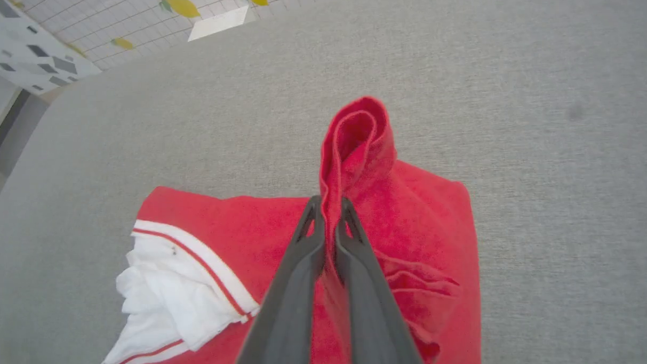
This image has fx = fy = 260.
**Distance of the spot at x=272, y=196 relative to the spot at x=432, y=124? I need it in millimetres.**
152 mm

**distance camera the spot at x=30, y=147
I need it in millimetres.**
460 mm

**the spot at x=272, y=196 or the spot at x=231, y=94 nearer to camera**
The spot at x=272, y=196

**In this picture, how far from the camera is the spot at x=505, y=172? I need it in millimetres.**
191 mm

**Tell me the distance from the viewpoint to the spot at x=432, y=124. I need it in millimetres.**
221 mm

